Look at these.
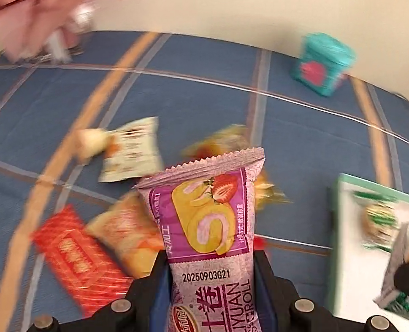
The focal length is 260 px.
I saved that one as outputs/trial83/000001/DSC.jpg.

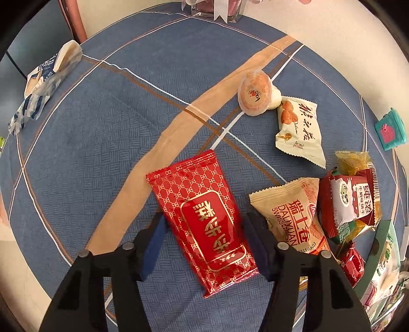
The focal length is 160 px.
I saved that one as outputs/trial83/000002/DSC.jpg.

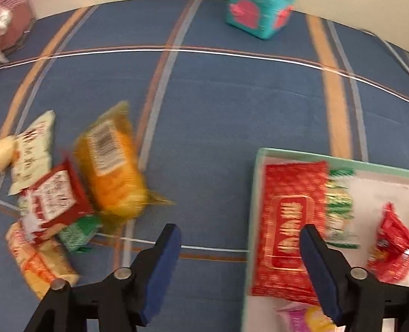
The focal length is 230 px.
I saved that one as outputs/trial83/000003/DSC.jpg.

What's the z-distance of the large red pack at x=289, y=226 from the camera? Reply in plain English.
The large red pack at x=289, y=226 has a depth from the camera of 16.9 centimeters.
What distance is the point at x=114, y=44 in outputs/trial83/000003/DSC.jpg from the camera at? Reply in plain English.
The z-distance from the camera to the point at x=114, y=44 in outputs/trial83/000003/DSC.jpg is 27.7 centimeters.
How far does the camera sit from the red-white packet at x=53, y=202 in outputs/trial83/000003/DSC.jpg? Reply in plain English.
Along the camera's viewing axis, the red-white packet at x=53, y=202 in outputs/trial83/000003/DSC.jpg is 15.3 centimeters out.
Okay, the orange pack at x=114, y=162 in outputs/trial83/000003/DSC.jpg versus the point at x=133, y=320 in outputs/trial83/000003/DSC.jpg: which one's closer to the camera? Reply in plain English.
Between the point at x=133, y=320 in outputs/trial83/000003/DSC.jpg and the orange pack at x=114, y=162 in outputs/trial83/000003/DSC.jpg, the nearer to the camera turns out to be the point at x=133, y=320 in outputs/trial83/000003/DSC.jpg.
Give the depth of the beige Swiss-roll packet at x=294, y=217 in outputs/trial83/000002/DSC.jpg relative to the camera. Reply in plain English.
Looking through the camera, the beige Swiss-roll packet at x=294, y=217 in outputs/trial83/000002/DSC.jpg is about 9.8 centimeters away.
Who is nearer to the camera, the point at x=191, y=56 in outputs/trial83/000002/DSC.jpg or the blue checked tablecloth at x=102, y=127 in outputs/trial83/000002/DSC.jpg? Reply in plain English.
Of the point at x=191, y=56 in outputs/trial83/000002/DSC.jpg and the blue checked tablecloth at x=102, y=127 in outputs/trial83/000002/DSC.jpg, the camera is closer to the blue checked tablecloth at x=102, y=127 in outputs/trial83/000002/DSC.jpg.
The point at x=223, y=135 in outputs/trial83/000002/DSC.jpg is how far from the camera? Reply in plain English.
The z-distance from the camera to the point at x=223, y=135 in outputs/trial83/000002/DSC.jpg is 14.0 centimeters.
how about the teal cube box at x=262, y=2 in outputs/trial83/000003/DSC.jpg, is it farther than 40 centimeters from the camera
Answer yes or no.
no
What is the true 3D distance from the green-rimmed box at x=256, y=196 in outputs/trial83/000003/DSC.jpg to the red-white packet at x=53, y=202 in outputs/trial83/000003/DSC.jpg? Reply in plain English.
The distance of the green-rimmed box at x=256, y=196 in outputs/trial83/000003/DSC.jpg from the red-white packet at x=53, y=202 in outputs/trial83/000003/DSC.jpg is about 16.3 centimeters.
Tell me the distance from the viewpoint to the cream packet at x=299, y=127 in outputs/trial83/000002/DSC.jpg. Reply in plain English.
The distance from the camera to the cream packet at x=299, y=127 in outputs/trial83/000002/DSC.jpg comes out to 13.1 centimeters.
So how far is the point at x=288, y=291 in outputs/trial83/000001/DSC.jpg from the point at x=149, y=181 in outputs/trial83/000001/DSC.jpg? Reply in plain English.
Measured point to point, the point at x=288, y=291 in outputs/trial83/000001/DSC.jpg and the point at x=149, y=181 in outputs/trial83/000001/DSC.jpg are 8.0 centimeters apart.
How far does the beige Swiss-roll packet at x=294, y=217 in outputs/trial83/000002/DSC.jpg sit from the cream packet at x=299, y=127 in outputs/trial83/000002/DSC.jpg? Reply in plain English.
Going straight from the cream packet at x=299, y=127 in outputs/trial83/000002/DSC.jpg to the beige Swiss-roll packet at x=294, y=217 in outputs/trial83/000002/DSC.jpg covers 9.0 centimeters.
